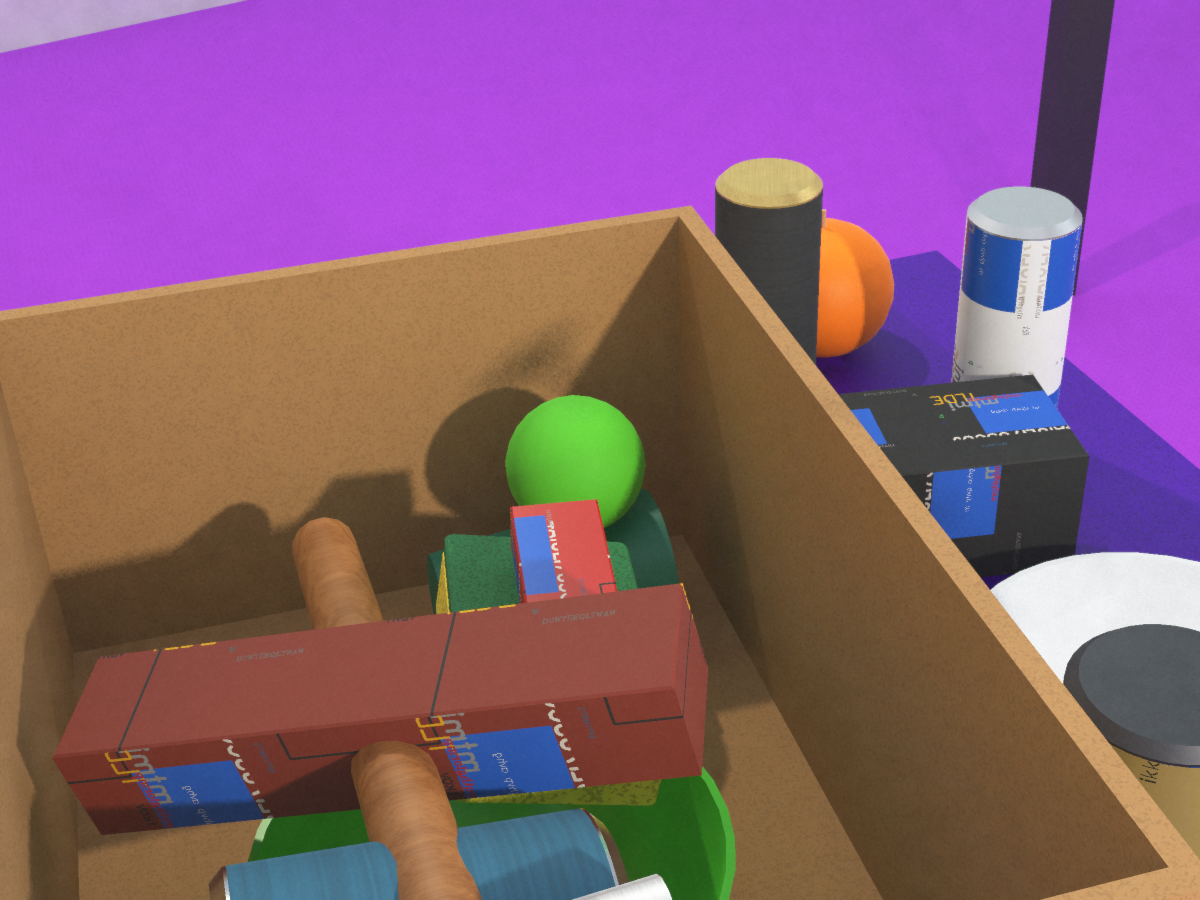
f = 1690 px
Input: what's the real distance the can at <1017, 286> to the box at <392, 683>
a. 16.0 inches b. 28.9 inches
Output: a. 16.0 inches
Input: distance camera the ball at <576, 456>
a. 26.1 inches b. 41.5 inches c. 66.1 inches
Output: a. 26.1 inches
Input: The surface at <1035, 640>: more than 10 inches from the lens or not?
a. Yes b. No
Output: a. Yes
Input: Distance of the can at <1017, 286> from the lens?
a. 20.7 inches b. 31.1 inches
Output: b. 31.1 inches
Input: Please tell me whether the surface at <832, 30> or the box at <392, 683> is farther from the camera.
a. the box at <392, 683> b. the surface at <832, 30>
Output: b. the surface at <832, 30>
Input: Give me the range from the camera to the surface at <935, 416>.
a. 75.4 inches b. 48.0 inches c. 30.6 inches d. 19.5 inches
Output: c. 30.6 inches
